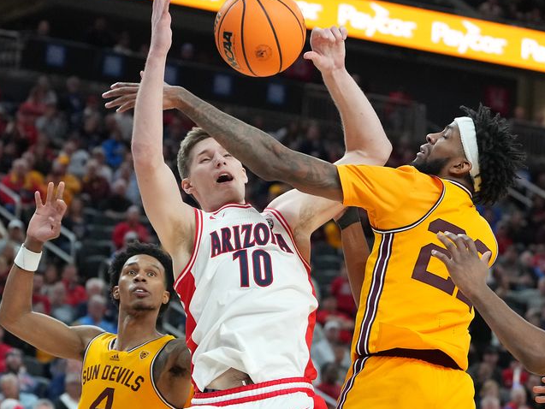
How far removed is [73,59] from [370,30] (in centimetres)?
580

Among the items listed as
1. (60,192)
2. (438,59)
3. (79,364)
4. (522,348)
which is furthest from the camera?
(438,59)

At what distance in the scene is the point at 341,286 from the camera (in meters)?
14.9

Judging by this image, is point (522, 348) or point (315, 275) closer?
point (522, 348)

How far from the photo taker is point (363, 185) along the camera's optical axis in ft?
14.3

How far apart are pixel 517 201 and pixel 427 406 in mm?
18255

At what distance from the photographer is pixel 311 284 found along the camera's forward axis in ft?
14.6

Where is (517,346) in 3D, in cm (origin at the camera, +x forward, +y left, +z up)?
(362, -82, -48)

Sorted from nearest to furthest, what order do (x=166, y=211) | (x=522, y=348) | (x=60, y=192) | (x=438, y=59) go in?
(x=522, y=348), (x=166, y=211), (x=60, y=192), (x=438, y=59)

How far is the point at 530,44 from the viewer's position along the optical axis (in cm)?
1922

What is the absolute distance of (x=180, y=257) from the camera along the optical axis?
4.44 metres

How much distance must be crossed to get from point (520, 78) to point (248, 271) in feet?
79.2

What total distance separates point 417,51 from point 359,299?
45.8 ft

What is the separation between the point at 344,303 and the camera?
14803mm

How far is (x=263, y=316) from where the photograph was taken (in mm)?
4226

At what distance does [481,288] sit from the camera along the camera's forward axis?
371cm

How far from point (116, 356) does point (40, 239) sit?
2.50 ft

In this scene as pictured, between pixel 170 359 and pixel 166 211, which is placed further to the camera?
pixel 170 359

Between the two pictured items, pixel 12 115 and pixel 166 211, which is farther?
pixel 12 115

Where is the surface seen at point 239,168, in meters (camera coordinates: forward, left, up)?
(4.80, 0.14, 0.16)

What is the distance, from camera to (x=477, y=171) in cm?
470

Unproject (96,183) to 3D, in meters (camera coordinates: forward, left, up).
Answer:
(15.49, 2.53, 0.30)

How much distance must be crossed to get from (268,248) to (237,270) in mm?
181
